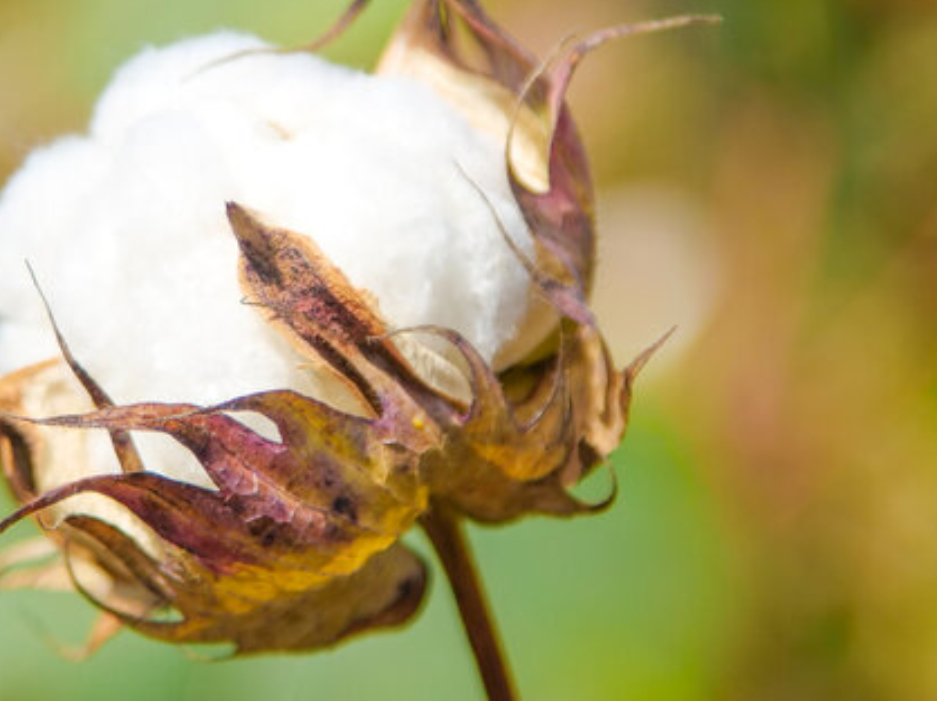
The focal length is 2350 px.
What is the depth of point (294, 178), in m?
0.236
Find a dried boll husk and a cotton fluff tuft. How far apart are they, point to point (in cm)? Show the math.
Dried boll husk: at (330, 460), depth ≈ 22.9 cm
Cotton fluff tuft: at (180, 238), depth ≈ 23.5 cm
Offset across the image ≈ 2.6 cm
Depth offset = 23.5 - 22.9 = 0.6 cm
Total distance = √(offset across the image² + depth offset²) = √(2.6² + 0.6²) = 2.7 cm
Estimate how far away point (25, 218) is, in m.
0.251
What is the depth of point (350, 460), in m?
0.230
